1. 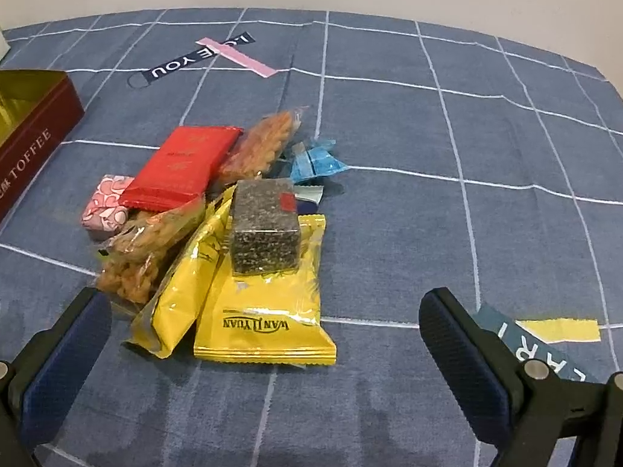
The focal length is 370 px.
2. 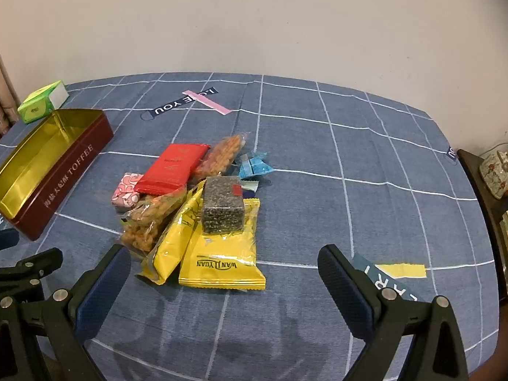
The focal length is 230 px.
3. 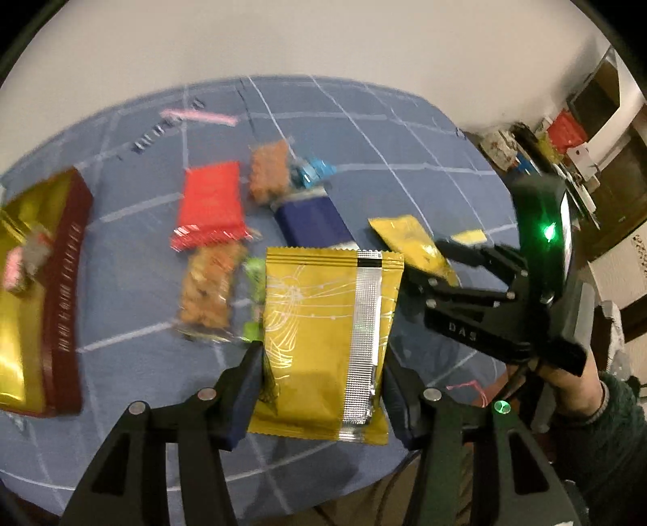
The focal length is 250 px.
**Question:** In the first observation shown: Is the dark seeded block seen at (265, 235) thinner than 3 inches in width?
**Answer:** Yep

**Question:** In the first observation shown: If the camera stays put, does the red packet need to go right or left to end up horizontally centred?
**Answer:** Right

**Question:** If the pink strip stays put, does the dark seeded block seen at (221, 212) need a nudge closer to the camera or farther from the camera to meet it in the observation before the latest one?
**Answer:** Farther

